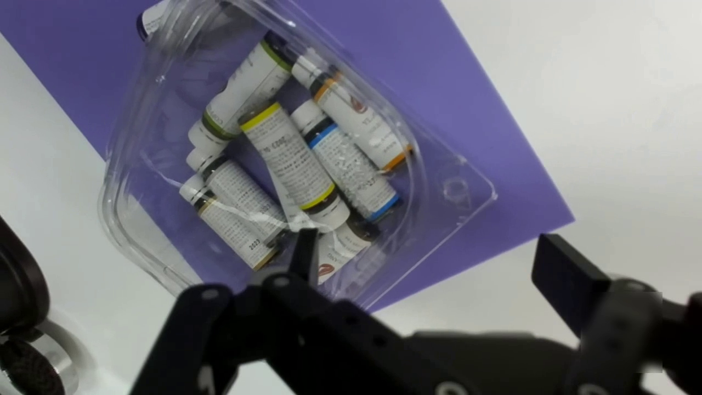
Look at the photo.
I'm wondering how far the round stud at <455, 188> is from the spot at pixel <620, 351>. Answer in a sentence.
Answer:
distance from the spot at pixel <620, 351> to the round stud at <455, 188> is roughly 9.8 cm
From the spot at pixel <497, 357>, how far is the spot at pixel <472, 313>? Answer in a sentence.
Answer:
The distance from the spot at pixel <497, 357> to the spot at pixel <472, 313> is 18.3 cm.
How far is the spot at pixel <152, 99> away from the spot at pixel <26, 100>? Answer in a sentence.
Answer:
The Euclidean distance from the spot at pixel <152, 99> to the spot at pixel <26, 100> measures 19.4 cm.
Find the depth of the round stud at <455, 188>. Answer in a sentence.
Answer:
Along the camera's viewing axis, the round stud at <455, 188> is 17.4 cm out.
